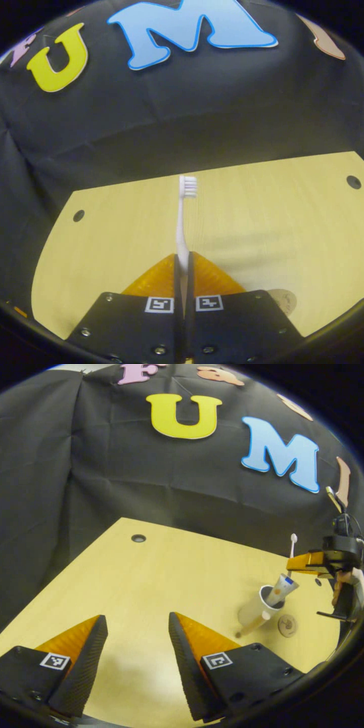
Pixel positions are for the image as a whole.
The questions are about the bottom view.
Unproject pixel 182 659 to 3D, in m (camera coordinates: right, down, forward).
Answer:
(0.007, 0.086, 0.083)

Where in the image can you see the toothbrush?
(293,541)

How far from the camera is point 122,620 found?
0.314 meters

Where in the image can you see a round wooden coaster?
(287,625)

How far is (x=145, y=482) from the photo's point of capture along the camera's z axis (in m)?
0.709

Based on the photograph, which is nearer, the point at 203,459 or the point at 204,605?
the point at 204,605

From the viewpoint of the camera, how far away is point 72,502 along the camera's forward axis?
773mm

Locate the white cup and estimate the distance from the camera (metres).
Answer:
(256, 607), 0.343 metres

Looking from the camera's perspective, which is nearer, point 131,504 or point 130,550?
point 130,550

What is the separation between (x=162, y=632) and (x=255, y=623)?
22.7cm

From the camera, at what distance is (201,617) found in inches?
15.08

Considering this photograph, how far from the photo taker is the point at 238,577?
0.554m

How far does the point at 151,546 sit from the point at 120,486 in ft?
1.375

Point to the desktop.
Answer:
[138,538]

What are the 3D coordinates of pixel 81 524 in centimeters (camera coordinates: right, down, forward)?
(-60.8, -15.6, 83.5)

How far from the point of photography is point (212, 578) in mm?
524

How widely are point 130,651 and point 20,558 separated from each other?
0.720 metres

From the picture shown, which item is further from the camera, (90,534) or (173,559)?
(90,534)

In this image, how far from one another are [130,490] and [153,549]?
15.65 inches

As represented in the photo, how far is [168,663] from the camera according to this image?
247 millimetres

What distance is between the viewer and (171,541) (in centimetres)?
66.1

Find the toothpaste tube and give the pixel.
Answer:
(284, 588)
